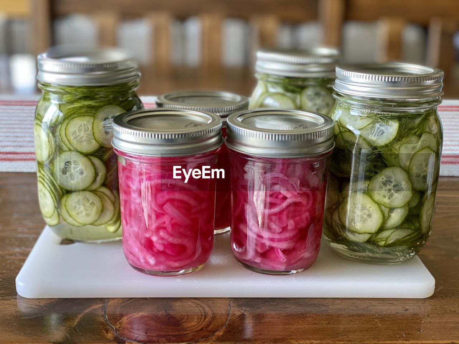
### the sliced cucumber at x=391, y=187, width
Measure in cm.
3.7 centimetres

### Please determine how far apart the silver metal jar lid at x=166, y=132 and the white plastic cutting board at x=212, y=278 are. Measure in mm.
137 millimetres

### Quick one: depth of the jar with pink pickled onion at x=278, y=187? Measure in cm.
65.4 centimetres

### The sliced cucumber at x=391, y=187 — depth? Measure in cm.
67.2 centimetres

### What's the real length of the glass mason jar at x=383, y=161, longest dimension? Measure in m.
0.169 metres

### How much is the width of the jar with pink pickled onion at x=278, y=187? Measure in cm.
7.8 centimetres

